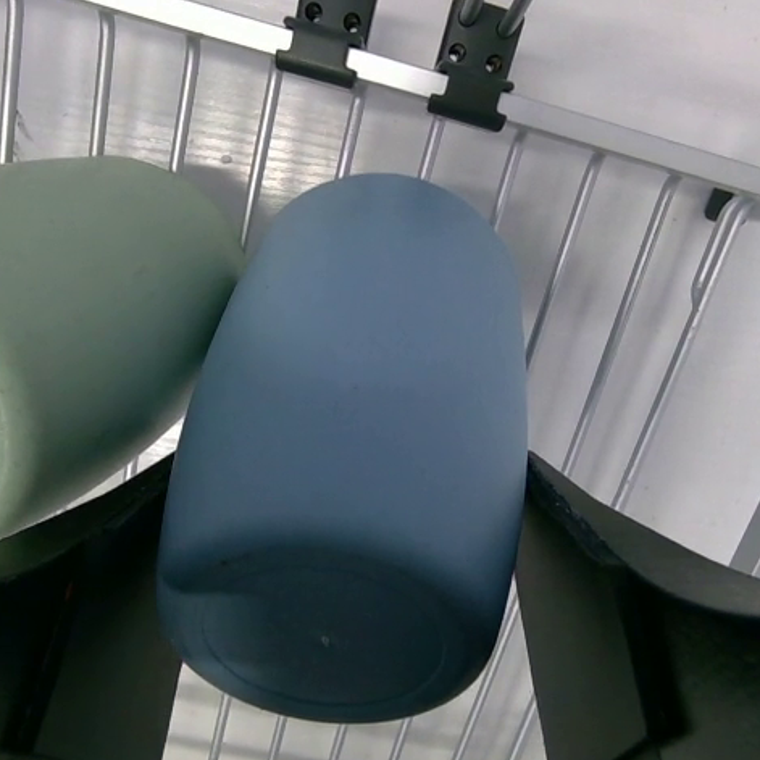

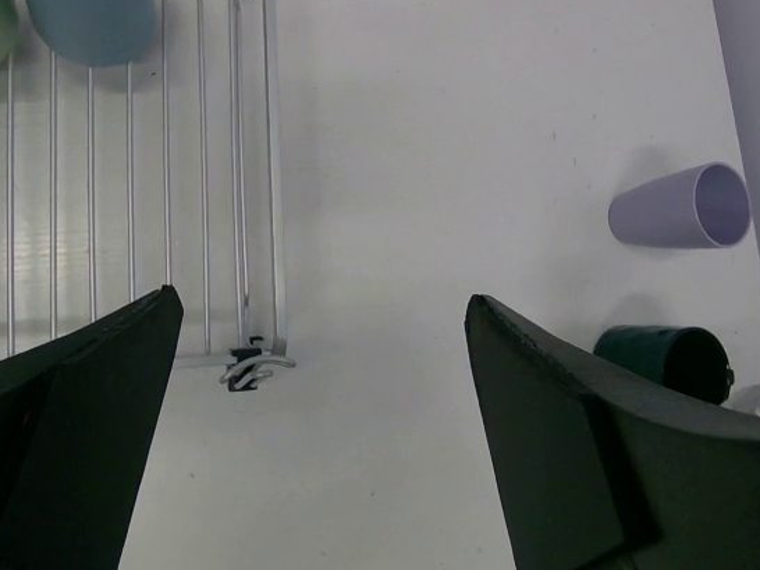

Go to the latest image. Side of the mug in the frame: right.
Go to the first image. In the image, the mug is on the left.
